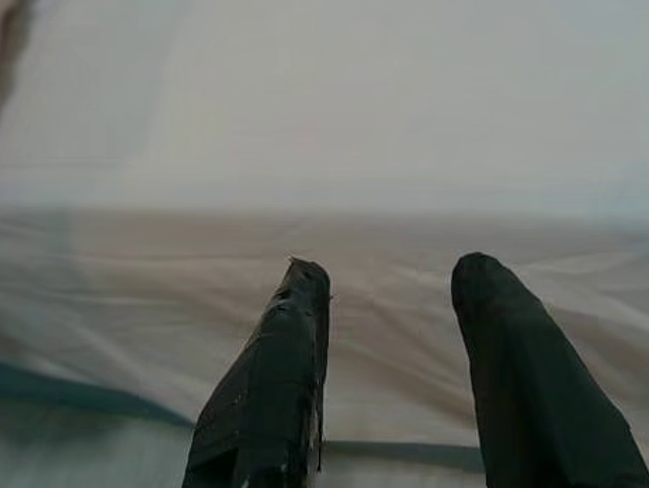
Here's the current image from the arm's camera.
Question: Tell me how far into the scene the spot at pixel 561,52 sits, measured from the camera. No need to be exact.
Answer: That's 0.25 meters.

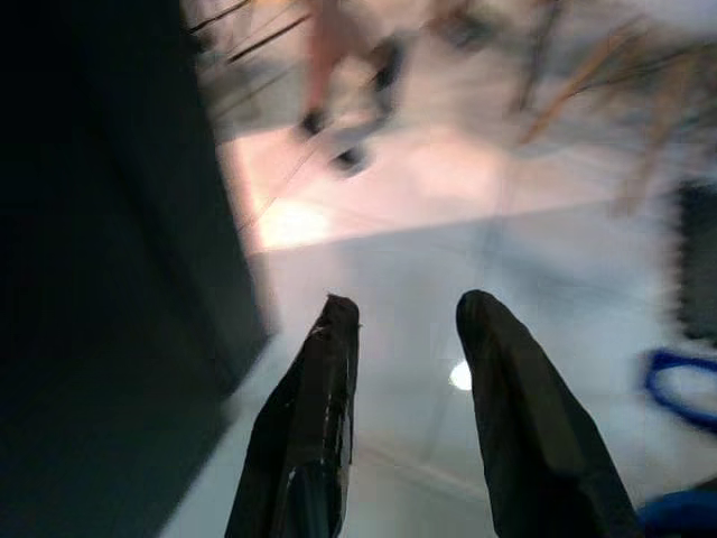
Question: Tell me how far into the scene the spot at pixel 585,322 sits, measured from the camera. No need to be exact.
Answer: That's 0.91 meters.

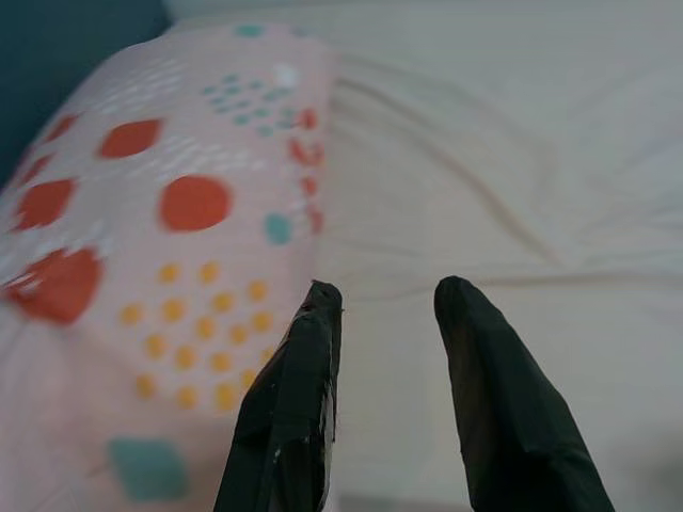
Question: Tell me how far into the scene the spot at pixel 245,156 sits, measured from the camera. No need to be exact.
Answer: That's 0.38 meters.

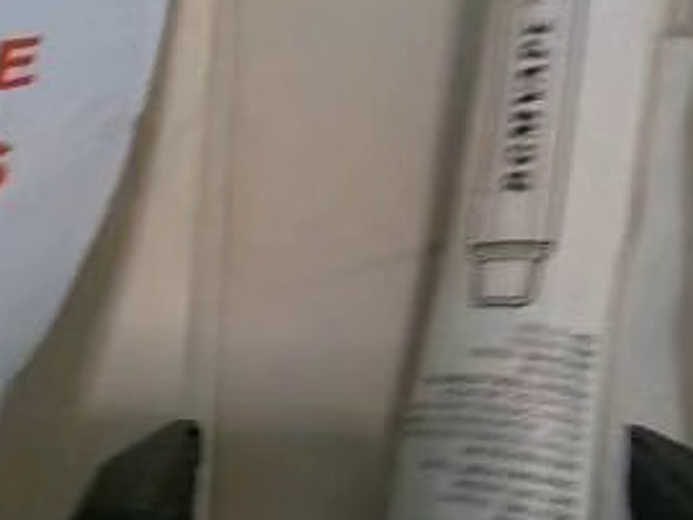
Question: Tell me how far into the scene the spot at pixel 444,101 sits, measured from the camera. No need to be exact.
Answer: That's 0.13 meters.

